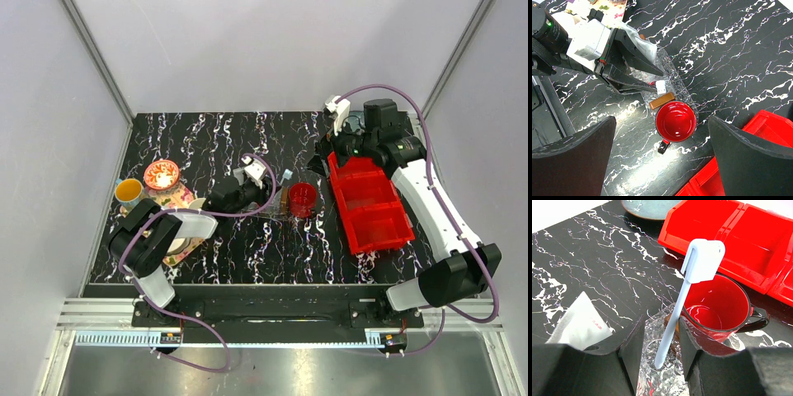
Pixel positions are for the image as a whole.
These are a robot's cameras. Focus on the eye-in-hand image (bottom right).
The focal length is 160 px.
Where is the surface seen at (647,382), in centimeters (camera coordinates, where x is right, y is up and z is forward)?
(-2.2, -11.7, 22.3)

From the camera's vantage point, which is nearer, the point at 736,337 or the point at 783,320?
the point at 736,337

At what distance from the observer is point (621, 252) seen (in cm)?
36.8

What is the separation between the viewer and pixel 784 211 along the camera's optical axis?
51.4 cm

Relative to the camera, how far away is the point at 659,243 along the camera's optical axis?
1.165 feet

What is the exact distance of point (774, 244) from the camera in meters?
0.38

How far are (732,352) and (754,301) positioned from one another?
0.939 ft

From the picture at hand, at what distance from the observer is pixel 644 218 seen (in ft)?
1.32

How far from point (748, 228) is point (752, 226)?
0.034 feet

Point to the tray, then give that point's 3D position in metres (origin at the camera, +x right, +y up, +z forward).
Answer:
[654,380], at (-0.012, -0.115, 0.226)

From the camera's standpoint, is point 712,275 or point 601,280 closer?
point 712,275

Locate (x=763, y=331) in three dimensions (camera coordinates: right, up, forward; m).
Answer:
(0.177, -0.057, 0.277)

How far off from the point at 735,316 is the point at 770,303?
14.6 cm

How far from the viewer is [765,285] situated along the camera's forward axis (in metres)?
0.28

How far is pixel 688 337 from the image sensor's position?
0.09 m

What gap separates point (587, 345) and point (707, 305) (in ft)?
0.72

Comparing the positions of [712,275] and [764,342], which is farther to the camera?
[764,342]

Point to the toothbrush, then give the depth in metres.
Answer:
(679, 308), 0.146 metres

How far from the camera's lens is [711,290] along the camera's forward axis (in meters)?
0.24
